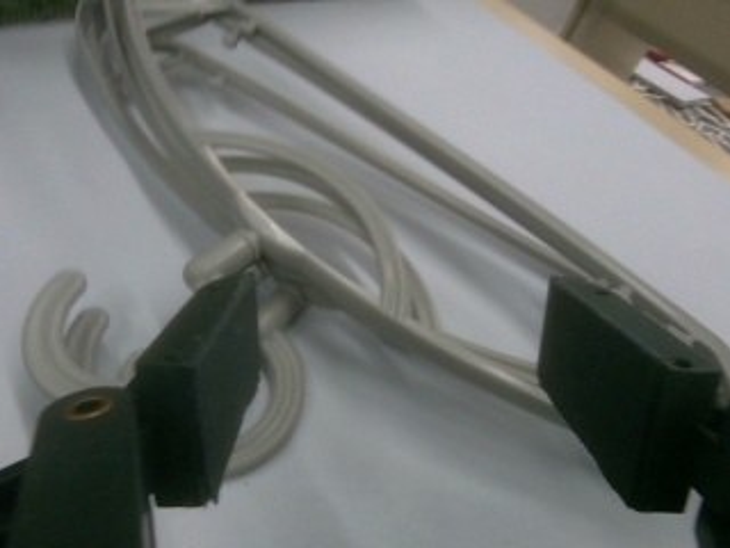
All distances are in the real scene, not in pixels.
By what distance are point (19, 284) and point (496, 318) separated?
0.20 m

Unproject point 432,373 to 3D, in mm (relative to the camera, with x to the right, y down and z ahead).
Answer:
(28, 41, 204)

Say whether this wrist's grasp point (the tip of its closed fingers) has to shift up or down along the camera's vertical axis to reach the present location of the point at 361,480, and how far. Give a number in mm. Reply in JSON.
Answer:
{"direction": "down", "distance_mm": 62}

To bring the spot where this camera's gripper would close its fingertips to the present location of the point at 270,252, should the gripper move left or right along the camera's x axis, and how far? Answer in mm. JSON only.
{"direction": "left", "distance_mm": 43}

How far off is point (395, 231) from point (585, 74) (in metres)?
0.32

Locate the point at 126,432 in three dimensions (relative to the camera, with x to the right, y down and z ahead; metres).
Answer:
(-0.030, 0.020, 0.061)

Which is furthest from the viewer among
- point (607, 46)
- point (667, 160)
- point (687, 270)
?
point (607, 46)

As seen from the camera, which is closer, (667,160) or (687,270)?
(687,270)

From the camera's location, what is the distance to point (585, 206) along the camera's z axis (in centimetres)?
30.3

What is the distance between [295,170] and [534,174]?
16.4 centimetres

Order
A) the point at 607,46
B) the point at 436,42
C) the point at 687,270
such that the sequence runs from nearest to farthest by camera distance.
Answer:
the point at 687,270
the point at 436,42
the point at 607,46

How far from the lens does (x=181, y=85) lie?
291 mm

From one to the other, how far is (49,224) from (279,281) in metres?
0.10

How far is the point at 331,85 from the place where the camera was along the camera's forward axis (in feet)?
1.02

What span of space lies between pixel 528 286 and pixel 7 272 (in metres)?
0.23

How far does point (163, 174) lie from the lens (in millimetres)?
240

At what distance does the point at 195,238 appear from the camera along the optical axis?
22.1 cm

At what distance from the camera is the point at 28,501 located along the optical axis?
51 mm

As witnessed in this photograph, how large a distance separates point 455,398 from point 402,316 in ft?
0.13

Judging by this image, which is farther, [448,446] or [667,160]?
[667,160]

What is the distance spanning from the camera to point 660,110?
448 mm

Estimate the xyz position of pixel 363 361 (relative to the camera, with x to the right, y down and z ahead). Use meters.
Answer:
(-0.001, 0.035, 0.200)

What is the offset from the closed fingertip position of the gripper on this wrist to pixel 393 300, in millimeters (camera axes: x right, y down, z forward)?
(5, 2, 88)

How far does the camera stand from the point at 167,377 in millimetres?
68

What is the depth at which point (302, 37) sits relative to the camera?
0.36 meters

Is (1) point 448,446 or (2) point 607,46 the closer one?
(1) point 448,446

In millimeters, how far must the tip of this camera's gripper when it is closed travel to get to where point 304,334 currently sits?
96
